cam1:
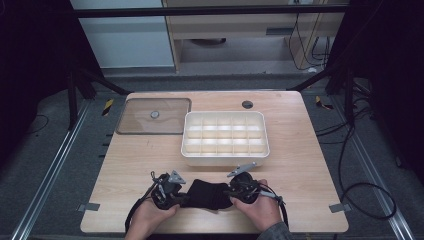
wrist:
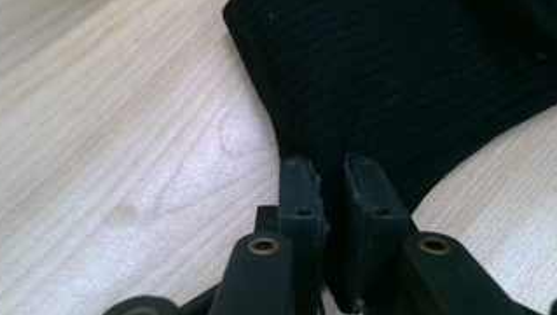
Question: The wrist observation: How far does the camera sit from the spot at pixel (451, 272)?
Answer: 61 millimetres

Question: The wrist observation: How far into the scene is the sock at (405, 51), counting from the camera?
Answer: 114 millimetres

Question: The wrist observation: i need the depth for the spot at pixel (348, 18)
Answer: 108 millimetres

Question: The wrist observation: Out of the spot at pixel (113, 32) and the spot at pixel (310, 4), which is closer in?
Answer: The spot at pixel (310, 4)

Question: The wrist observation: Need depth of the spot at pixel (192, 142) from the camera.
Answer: 124 millimetres

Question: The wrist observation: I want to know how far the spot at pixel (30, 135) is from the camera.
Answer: 120 millimetres

